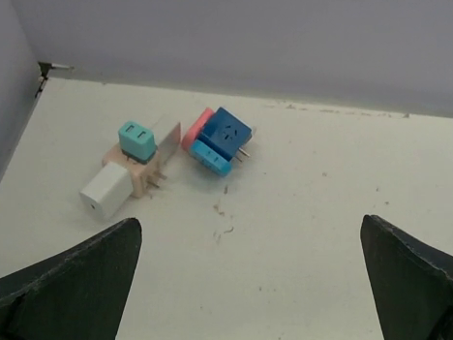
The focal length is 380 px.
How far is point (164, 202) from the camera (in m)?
0.534
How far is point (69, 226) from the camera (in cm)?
49.1
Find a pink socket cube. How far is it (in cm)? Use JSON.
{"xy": [194, 132], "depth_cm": 55.0}
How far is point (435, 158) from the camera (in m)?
0.678
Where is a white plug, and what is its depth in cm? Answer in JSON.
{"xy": [105, 193], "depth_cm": 45.3}
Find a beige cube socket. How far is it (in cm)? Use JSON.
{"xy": [144, 175], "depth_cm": 50.7}
